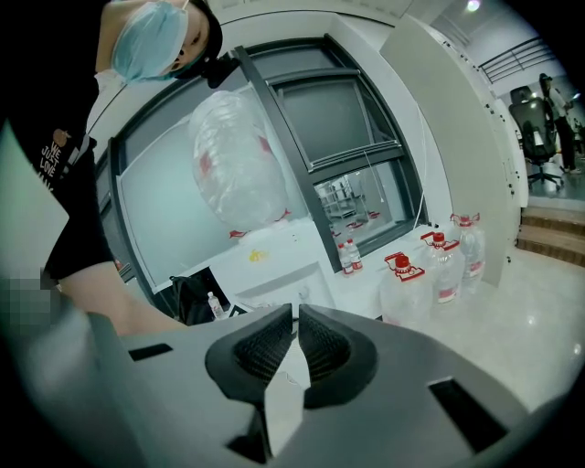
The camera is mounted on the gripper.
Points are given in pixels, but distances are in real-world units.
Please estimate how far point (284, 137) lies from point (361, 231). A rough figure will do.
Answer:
1268 mm
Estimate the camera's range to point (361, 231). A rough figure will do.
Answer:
1517 mm
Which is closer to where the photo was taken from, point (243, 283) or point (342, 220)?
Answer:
point (243, 283)
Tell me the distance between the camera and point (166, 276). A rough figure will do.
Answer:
1024 mm
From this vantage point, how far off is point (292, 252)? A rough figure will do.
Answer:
334 mm
